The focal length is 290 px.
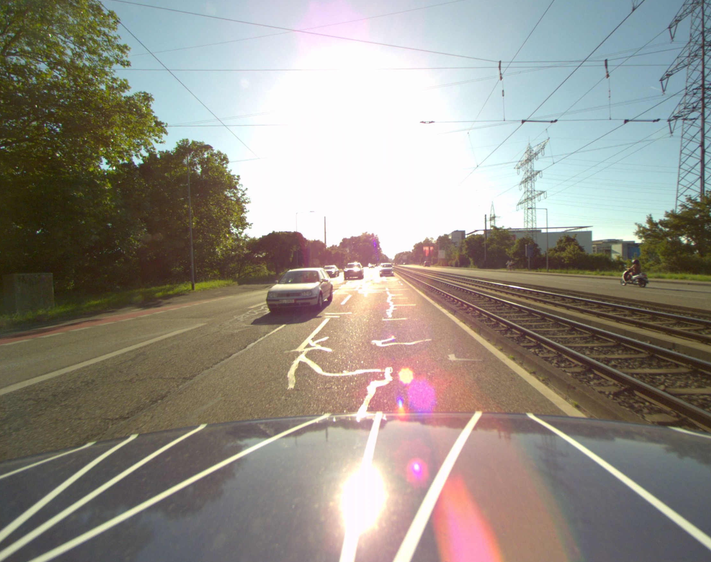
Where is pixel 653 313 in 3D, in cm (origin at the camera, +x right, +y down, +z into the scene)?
(901, 99, 816)

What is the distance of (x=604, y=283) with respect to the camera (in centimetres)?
1786

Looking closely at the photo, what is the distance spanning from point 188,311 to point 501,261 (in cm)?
5397

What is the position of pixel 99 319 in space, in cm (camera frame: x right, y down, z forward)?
(-926, 137, 1165)

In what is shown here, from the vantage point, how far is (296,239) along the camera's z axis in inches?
1398

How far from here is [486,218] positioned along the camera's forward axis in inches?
2346

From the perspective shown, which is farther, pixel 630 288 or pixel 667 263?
pixel 667 263

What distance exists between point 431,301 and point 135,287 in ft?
62.0

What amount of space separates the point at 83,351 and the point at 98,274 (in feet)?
60.6

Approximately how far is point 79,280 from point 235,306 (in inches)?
529

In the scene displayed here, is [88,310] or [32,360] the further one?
[88,310]

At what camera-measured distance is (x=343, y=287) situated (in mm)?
20095

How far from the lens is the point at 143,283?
23.7m

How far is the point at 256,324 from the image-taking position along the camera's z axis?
889 centimetres

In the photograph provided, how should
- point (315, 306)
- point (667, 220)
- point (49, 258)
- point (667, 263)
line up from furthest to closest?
point (667, 220) > point (667, 263) > point (49, 258) > point (315, 306)

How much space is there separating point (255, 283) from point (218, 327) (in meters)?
17.7

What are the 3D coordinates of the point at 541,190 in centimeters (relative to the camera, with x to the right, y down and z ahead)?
(4556, -2198, 6665)

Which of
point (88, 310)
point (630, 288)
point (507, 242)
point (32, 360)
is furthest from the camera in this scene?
point (507, 242)

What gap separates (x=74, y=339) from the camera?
8319 mm

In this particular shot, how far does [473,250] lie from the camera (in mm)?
64911

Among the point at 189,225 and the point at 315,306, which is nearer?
the point at 315,306

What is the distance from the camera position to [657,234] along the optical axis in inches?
1160

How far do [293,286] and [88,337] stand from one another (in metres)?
5.64
